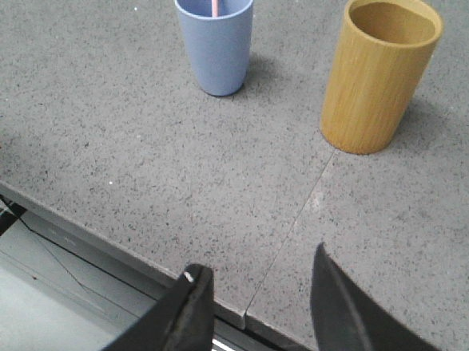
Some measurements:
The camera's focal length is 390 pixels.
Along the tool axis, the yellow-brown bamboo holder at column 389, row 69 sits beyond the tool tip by 24 cm.
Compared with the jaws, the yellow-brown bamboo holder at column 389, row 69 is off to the right.
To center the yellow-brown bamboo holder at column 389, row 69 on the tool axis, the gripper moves 11 cm to the right and 4 cm up.
